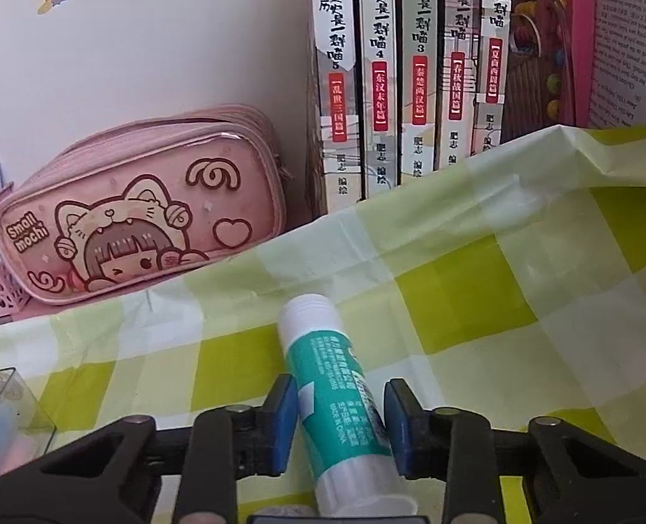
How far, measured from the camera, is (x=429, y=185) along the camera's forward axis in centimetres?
20.8

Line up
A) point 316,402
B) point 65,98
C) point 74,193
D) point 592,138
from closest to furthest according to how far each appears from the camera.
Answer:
point 316,402
point 592,138
point 74,193
point 65,98

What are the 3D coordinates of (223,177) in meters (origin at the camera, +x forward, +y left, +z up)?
(0.294, 0.065, 0.055)

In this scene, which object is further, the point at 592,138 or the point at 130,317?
the point at 130,317

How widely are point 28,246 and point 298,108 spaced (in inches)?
9.32

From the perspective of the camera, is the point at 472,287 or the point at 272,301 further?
the point at 272,301

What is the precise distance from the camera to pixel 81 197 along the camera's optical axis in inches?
11.08

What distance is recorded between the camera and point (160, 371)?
23.5 cm

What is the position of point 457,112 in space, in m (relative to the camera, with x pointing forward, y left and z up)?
(0.198, -0.061, 0.069)

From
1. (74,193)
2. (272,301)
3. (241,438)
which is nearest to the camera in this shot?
(241,438)

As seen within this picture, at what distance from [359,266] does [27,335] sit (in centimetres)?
22.6

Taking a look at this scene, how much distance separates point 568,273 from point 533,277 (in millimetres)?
18

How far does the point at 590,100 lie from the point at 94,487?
0.310 metres

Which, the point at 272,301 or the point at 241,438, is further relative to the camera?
the point at 272,301

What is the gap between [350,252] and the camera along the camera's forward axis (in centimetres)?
22.7

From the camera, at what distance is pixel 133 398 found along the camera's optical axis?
220 millimetres

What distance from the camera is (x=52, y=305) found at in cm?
33.4

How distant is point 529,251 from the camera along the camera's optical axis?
0.707ft

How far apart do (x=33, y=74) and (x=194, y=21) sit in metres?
0.150

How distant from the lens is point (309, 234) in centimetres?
22.6

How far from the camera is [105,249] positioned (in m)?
0.301

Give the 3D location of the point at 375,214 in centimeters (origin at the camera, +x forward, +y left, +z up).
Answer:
(21.5, -2.4, 2.2)

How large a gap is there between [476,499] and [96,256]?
1.009 ft
